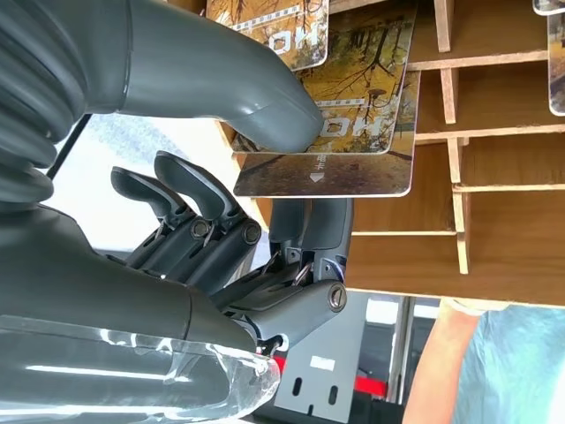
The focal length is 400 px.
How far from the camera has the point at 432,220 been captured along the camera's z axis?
17.6cm

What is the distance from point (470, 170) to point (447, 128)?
0.083 feet

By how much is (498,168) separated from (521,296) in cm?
6.3

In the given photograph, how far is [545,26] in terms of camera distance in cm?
11.6

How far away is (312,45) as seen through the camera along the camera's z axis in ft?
0.43

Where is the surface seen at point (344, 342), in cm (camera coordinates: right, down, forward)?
(17.2, 35.6, 106.6)

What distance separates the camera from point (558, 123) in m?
0.12

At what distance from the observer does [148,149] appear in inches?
69.06

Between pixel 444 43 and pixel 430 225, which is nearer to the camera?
pixel 444 43

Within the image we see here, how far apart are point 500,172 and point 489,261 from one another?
54mm

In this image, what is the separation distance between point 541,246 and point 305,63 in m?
0.14

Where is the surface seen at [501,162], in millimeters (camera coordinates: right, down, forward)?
(88, -20, 151)

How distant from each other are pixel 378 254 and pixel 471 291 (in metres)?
0.05

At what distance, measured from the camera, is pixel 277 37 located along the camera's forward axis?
5.44 inches

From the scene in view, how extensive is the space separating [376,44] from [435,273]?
0.373 feet

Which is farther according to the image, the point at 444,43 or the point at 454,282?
the point at 454,282

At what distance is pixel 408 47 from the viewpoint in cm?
13.3

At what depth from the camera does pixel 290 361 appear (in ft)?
3.46

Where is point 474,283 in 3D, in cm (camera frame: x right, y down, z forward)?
(9.2, 3.4, 18.2)

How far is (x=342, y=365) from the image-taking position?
1031 millimetres
